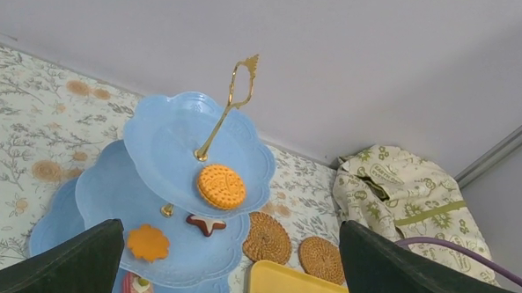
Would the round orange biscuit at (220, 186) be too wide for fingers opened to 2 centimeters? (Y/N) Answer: Y.
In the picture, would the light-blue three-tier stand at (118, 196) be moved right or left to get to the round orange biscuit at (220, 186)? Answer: Right.
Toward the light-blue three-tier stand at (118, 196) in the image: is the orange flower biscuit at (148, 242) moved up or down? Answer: Up.
